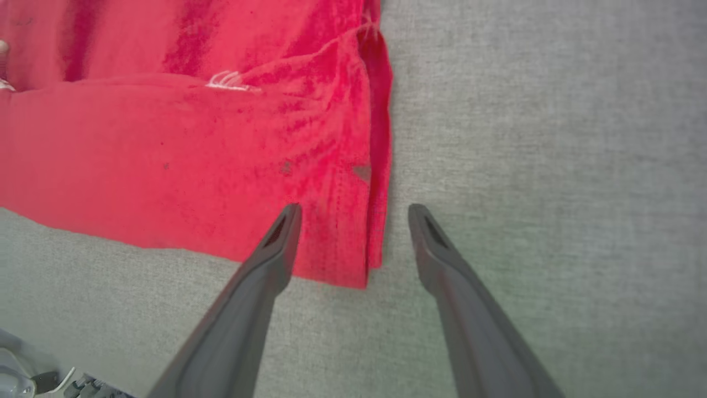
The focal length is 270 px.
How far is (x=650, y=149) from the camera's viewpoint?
9.8cm

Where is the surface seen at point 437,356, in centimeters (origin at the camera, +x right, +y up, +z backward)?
(3.5, -6.6, -11.1)

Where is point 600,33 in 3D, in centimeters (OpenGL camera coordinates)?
(10.3, 6.8, -10.6)

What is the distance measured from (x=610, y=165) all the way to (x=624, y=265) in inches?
1.50

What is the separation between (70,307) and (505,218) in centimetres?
26.0

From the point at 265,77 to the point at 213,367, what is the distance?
0.122m

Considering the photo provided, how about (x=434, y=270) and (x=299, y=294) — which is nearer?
(x=434, y=270)

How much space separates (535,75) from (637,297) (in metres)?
0.094

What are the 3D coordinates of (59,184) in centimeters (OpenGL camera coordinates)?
(-20.1, 0.8, -17.6)

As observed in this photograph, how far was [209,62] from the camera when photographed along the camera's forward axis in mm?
151

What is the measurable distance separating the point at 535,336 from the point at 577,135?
0.081 meters

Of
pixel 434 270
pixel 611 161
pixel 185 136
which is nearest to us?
pixel 434 270

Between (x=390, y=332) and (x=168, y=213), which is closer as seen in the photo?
(x=390, y=332)

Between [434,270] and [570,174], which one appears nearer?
[434,270]

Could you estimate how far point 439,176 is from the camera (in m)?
0.115

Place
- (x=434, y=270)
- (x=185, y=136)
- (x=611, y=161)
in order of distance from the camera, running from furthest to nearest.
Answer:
(x=185, y=136) → (x=611, y=161) → (x=434, y=270)

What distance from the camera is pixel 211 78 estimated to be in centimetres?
14.7

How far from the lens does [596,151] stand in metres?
0.102

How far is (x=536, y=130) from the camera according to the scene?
108 millimetres

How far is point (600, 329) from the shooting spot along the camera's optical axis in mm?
97

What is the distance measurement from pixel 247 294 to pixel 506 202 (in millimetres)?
100

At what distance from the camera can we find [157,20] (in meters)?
0.165

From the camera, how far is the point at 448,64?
119mm
